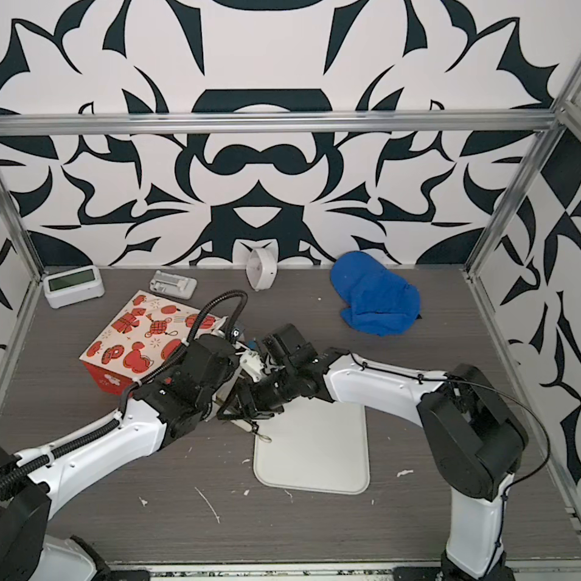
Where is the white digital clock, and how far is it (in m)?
(61, 289), 1.122 m
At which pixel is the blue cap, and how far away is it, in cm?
(380, 300), 114.7 cm
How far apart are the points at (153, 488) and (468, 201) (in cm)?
98.2
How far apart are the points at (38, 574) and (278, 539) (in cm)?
42.6
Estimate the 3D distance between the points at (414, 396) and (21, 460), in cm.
43.8
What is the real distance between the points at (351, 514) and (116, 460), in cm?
49.8
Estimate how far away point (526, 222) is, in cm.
107.2
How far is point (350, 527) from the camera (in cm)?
82.1
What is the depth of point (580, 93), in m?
0.888
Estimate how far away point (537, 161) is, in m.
1.012
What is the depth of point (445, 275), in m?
1.232
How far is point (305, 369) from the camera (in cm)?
72.1
